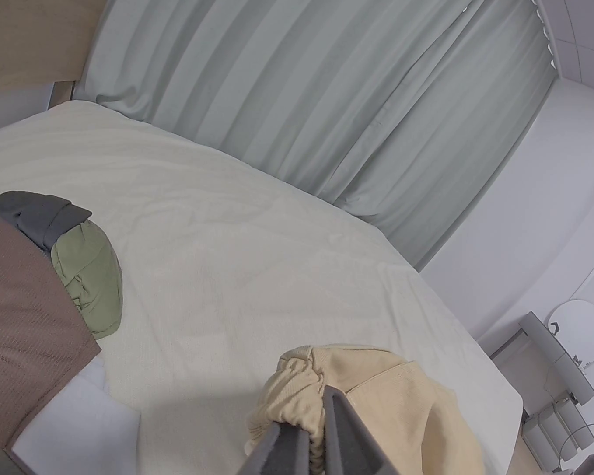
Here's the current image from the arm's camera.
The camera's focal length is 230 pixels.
how far away is the spot at pixel (244, 251) from the camera in this shot
45.3 cm

At what distance from the camera does the spot at pixel (132, 224) appear?
33.9 cm

Compared with the spot at pixel (465, 342), is the spot at pixel (258, 258) closer to the camera?
yes

